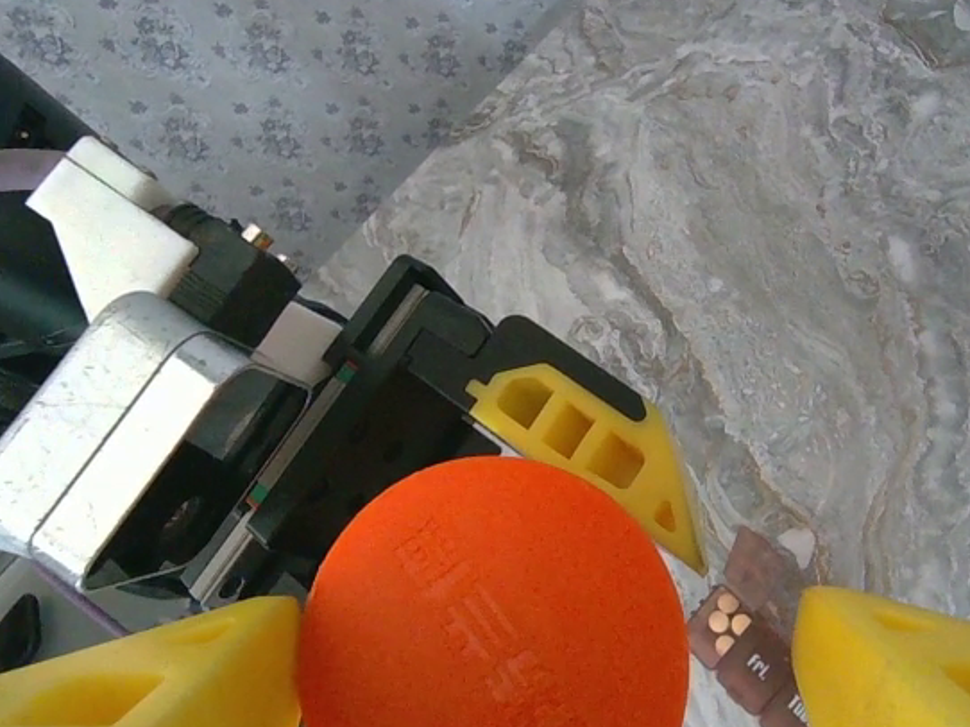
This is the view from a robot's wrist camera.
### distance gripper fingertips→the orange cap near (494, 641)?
roughly 11 mm

